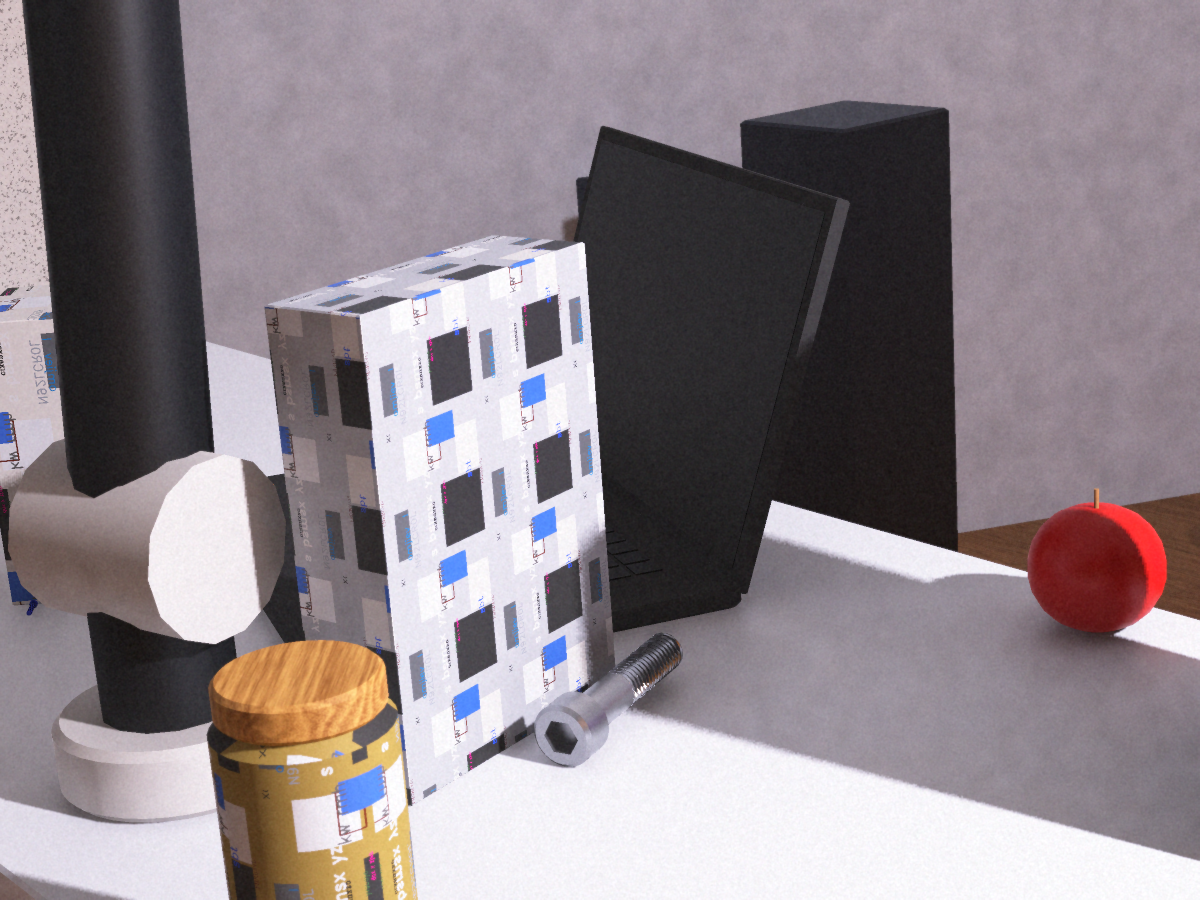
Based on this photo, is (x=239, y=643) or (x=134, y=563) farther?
(x=239, y=643)

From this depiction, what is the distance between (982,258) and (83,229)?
9.526 feet

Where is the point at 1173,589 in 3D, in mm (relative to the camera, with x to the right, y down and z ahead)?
(949, 231, 3441)

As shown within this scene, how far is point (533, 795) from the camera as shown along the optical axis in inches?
36.96

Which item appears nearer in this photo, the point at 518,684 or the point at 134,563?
the point at 134,563

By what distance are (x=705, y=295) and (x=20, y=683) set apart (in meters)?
0.445

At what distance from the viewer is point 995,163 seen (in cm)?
360.2

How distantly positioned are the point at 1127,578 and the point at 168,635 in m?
0.470

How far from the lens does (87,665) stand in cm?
112.7

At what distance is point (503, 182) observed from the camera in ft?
11.056

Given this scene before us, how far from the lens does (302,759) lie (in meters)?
0.718

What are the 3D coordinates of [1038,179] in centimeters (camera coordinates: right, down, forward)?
(76.6, -47.2, 363.2)

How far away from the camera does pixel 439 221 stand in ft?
11.016

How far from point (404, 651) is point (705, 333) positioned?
370mm

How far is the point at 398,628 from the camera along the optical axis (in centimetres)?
91.4

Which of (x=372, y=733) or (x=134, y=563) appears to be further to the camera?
(x=134, y=563)

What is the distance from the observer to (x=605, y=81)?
337.2 centimetres
